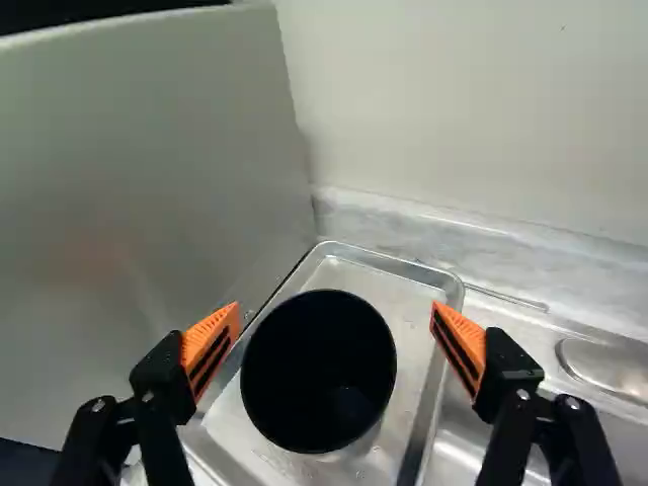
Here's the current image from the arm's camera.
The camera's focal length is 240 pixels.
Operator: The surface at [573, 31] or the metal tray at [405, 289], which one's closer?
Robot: The surface at [573, 31]
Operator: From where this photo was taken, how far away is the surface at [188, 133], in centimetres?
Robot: About 18.5 cm
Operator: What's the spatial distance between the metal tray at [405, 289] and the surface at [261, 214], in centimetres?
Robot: About 22.9 cm
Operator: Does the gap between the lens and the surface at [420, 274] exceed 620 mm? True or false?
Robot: False
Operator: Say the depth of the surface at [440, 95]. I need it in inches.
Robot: About 10.4 in
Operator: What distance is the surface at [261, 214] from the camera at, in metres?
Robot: About 0.282 m
